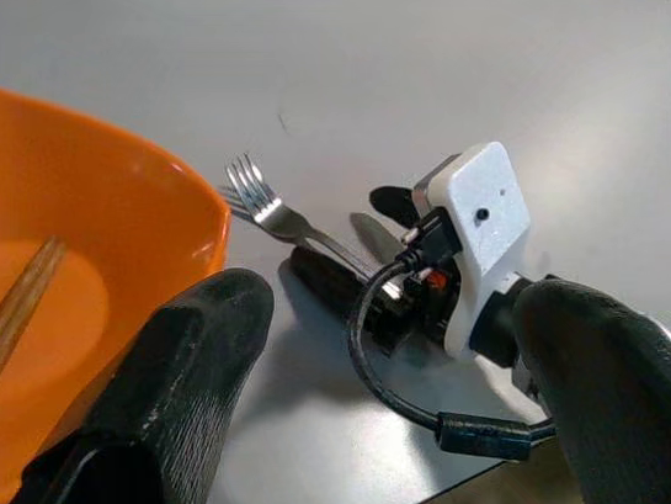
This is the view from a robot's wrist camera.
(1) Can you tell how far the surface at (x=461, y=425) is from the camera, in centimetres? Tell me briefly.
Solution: In camera coordinates, the surface at (x=461, y=425) has a depth of 17.6 cm.
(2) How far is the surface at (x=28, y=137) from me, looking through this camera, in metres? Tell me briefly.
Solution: The surface at (x=28, y=137) sits 0.251 m from the camera.
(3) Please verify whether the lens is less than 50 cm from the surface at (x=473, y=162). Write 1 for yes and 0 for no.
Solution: 1
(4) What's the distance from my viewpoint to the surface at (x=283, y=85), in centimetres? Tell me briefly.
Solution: The depth of the surface at (x=283, y=85) is 40.5 cm.
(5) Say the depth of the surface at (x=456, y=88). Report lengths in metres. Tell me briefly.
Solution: In camera coordinates, the surface at (x=456, y=88) has a depth of 0.473 m.
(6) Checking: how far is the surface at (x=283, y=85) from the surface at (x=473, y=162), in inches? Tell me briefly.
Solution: The estimated distance from the surface at (x=473, y=162) to the surface at (x=283, y=85) is 9.4 in.
